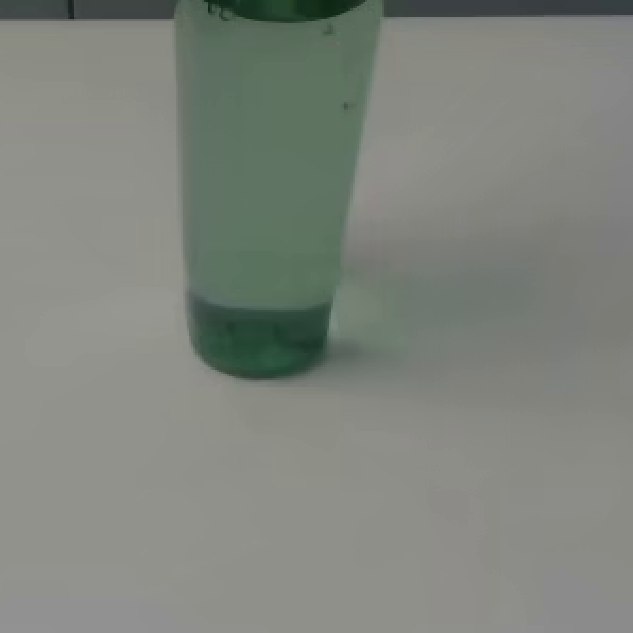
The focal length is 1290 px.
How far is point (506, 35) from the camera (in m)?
0.626
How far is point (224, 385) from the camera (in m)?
0.479
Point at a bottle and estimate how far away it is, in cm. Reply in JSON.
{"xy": [275, 181], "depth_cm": 40.5}
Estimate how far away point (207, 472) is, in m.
0.455
